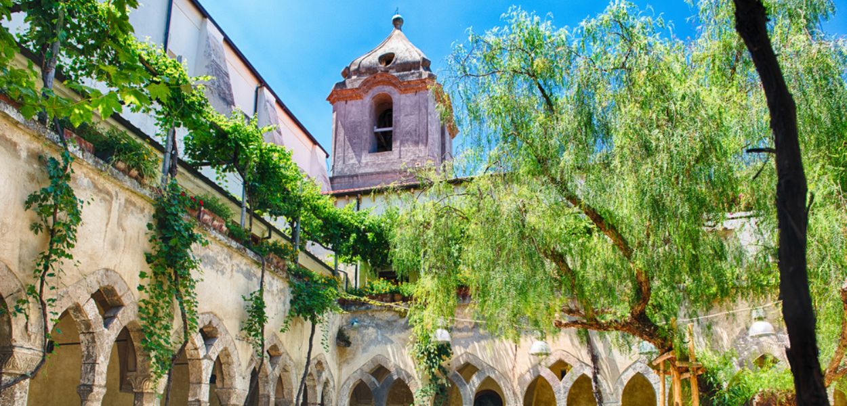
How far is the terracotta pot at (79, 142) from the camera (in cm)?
725.4
